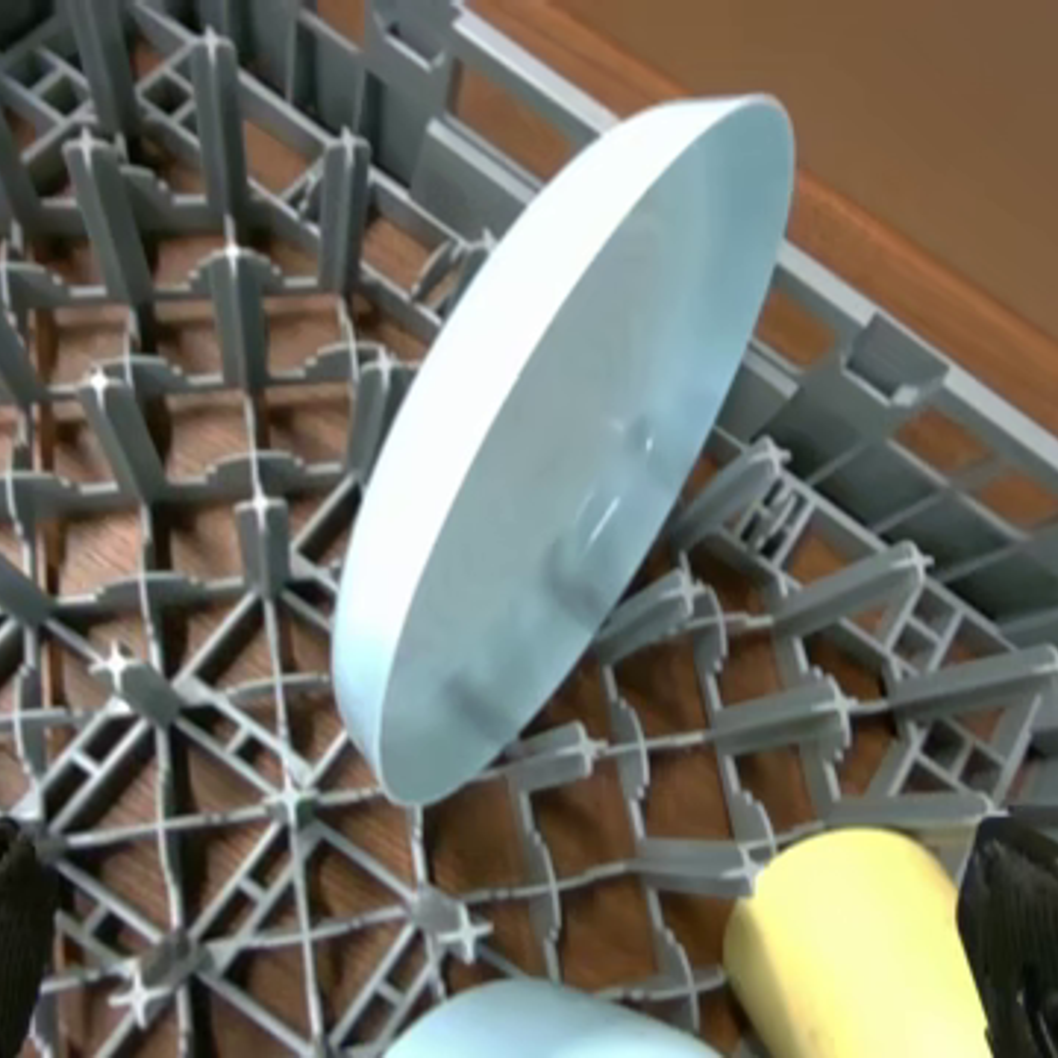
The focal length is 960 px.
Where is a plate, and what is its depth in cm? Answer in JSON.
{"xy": [565, 442], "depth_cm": 27.8}
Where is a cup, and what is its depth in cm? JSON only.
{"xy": [859, 941], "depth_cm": 24.9}
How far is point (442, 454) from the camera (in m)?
0.155
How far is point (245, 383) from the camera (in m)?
0.327
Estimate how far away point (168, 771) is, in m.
0.295
